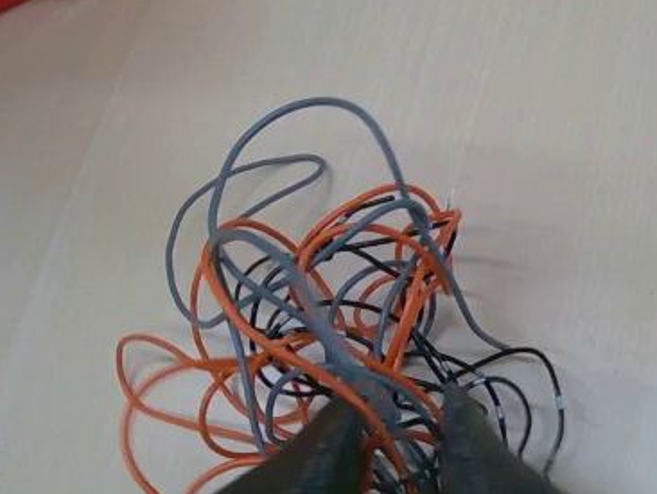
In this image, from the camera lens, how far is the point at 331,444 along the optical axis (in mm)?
107

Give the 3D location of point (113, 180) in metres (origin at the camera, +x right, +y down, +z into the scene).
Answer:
(-0.073, -0.022, 0.261)

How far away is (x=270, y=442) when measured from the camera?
189 millimetres

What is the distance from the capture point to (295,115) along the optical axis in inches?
9.56

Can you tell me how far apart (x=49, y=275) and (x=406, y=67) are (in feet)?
0.456

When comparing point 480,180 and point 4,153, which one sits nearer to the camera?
point 480,180

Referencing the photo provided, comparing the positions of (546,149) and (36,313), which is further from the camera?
(36,313)

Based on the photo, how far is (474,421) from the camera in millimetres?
116

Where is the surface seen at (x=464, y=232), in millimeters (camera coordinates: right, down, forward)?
(39, -4, 204)

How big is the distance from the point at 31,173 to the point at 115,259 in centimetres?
5.6

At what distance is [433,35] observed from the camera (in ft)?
0.770

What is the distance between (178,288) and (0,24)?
0.507 feet

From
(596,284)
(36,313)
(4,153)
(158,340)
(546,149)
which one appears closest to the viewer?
(596,284)

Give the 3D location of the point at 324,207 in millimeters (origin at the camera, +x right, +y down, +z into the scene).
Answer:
(-1, -12, 225)

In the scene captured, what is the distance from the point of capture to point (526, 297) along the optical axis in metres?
0.190

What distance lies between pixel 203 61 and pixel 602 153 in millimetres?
144

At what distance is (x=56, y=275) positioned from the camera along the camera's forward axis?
254 mm

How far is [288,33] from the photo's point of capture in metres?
0.257

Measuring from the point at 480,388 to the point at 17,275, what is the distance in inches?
6.59

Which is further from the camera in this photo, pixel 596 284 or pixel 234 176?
pixel 234 176

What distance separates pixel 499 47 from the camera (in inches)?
8.81

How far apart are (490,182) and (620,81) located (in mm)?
48

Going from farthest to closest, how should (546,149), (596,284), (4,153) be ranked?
(4,153) > (546,149) > (596,284)
